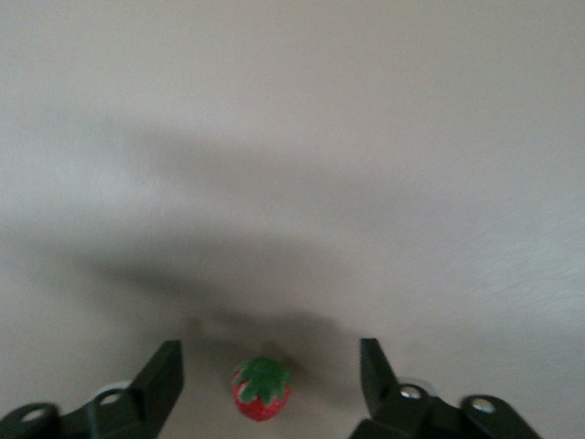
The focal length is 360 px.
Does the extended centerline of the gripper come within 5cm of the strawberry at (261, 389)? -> Yes.
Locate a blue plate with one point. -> I don't see the blue plate anywhere in the frame.
